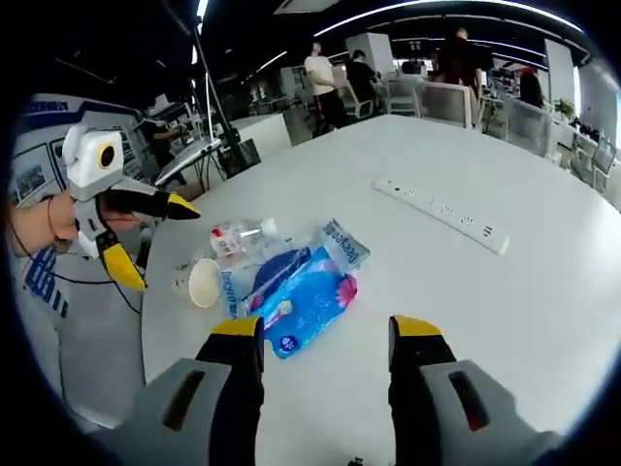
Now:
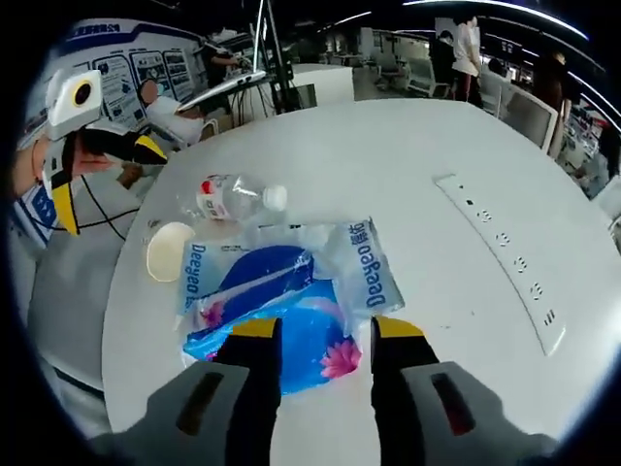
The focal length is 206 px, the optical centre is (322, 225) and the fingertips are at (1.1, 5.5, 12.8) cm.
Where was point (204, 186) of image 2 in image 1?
[215, 232]
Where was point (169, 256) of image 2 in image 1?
[205, 285]
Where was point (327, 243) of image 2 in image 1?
[312, 241]
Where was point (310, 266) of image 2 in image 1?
[308, 253]
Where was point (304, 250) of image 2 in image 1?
[299, 249]
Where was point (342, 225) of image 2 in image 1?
[318, 229]
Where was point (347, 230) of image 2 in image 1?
[322, 230]
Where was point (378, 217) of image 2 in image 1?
[338, 217]
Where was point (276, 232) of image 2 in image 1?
[277, 247]
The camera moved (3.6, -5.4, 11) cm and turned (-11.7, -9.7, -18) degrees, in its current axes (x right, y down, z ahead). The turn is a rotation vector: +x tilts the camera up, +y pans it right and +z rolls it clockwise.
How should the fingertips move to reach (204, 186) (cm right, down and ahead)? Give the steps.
Match in image 1: (215, 232)
Lens distortion: noticeable, but triangulation still works here
Corrected for the turn = (215, 232) rotated by (11.7, 9.7, 18) degrees = (263, 164)
Parallax in x = 263 − 204 = 59 px
Pixels from centre = 263 − 322 = -59 px
Depth = (focal length × move right − pixels from centre × move ahead) / parallax = (206 × 3.6 − (-59) × 11) / 59 = (741.6 − (-649)) / 59 = 1390.6 / 59 = 23.6 cm
Right of the camera ≈ -15.6 cm
Down from the camera ≈ -5.1 cm
Offset = (right, down, depth) − fingertips = (-15.6, -5.1, 23.6) − (1.1, 5.5, 12.8) = (-16.7, -10.6, 10.8) cm
Would closing now pinch that exact spot? no
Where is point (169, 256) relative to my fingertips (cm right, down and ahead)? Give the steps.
Match in image 1: (205, 285)
Lens distortion: too large to triangulate
Estimated depth ≈ 18.7 cm
Right of the camera ≈ -17.7 cm
Down from the camera ≈ 3.6 cm
Offset = (right, down, depth) − fingertips = (-17.7, 3.6, 18.7) − (1.1, 5.5, 12.8) = (-18.8, -1.9, 5.9) cm
Would closing now pinch that exact spot? no
